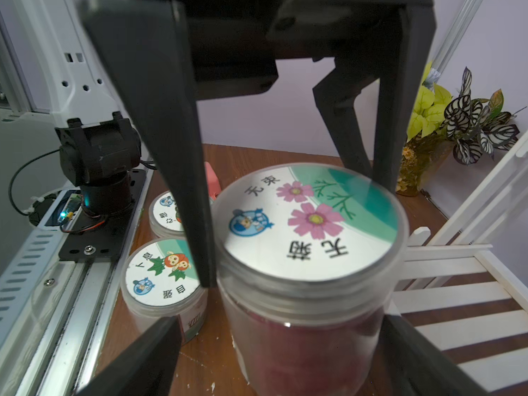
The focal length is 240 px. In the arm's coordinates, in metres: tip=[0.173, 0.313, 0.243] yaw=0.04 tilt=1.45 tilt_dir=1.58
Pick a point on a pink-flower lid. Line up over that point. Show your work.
Pink-flower lid: at (310, 217)
Where the gripper would land: (285, 333)
Error right in the image ~ 0.003 m
Error up in the image ~ 0.027 m
Image right, in the arm's axes = (cos(yaw), sin(yaw)) = (cos(0.04), sin(0.04)) = (0.999, 0.040)
Image up, in the arm's axes = (-sin(yaw), cos(yaw)) = (-0.040, 0.999)
Move = error right * image right + error up * image up = 0.003 * (0.999, 0.040) + 0.027 * (-0.040, 0.999) = (0.002, 0.027) m
New position = tip + move = (0.173, 0.313) + (0.002, 0.027) = (0.175, 0.340) m
Length of the move = sqrt(0.002**2 + 0.027**2) = 0.027 m
Lined up before moving (within 0.02 m)? 0.027 >= 0.02, so no
